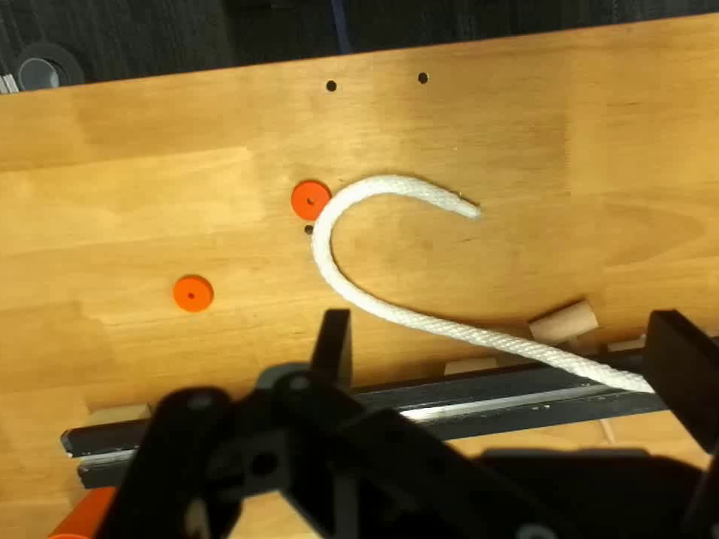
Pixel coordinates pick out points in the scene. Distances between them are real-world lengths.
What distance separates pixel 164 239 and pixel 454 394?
316 mm

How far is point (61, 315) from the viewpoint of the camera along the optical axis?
0.584 meters

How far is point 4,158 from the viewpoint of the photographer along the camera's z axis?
20.85 inches

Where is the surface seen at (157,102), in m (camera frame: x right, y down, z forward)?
(-0.177, -0.148, 0.500)

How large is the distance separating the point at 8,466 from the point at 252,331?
343 millimetres

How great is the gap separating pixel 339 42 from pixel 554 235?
1.018m

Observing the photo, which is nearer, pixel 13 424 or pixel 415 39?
pixel 13 424

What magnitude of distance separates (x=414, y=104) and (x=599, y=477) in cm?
43.3

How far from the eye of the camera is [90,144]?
0.518 m

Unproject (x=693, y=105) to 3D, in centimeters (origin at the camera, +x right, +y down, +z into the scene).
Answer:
(29.1, -14.3, 46.1)

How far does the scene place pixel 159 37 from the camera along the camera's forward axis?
1.393 m

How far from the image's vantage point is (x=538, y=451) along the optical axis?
1.982 feet

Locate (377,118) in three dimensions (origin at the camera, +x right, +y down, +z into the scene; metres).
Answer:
(0.017, -0.134, 0.489)

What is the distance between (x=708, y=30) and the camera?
1.442 ft

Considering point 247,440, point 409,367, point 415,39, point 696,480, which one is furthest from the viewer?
point 415,39

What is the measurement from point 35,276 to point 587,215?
542 millimetres

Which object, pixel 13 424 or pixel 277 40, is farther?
pixel 277 40

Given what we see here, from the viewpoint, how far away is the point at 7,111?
0.514 metres

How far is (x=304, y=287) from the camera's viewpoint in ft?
1.816

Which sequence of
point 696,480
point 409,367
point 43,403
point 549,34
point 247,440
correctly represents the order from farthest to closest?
point 43,403, point 409,367, point 549,34, point 247,440, point 696,480

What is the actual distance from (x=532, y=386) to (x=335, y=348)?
0.424 meters

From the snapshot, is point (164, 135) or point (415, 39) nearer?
point (164, 135)

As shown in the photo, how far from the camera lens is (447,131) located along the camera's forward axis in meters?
0.487
